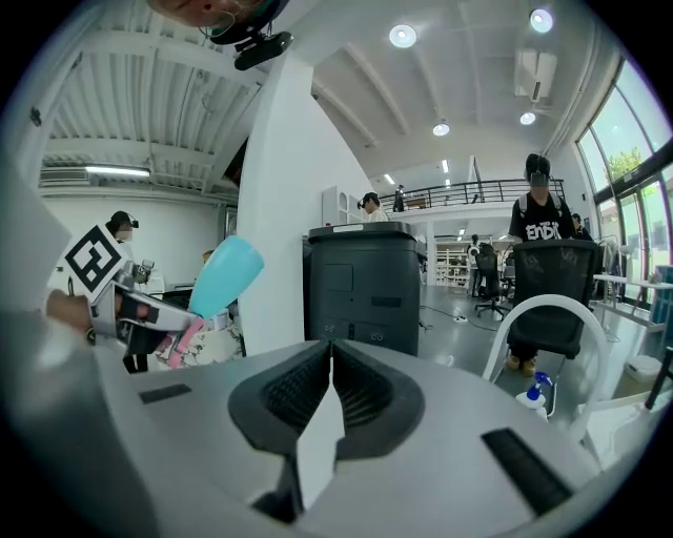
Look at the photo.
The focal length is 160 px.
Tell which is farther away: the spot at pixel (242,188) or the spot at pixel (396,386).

spot at pixel (242,188)

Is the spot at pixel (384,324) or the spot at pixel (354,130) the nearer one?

spot at pixel (384,324)

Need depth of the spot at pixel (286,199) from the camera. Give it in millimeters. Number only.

670

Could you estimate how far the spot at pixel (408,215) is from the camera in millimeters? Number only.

4851

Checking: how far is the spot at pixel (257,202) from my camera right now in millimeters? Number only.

565

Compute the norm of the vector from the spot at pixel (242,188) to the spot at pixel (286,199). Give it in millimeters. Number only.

248

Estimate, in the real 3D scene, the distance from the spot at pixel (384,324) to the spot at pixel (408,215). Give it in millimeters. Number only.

5117

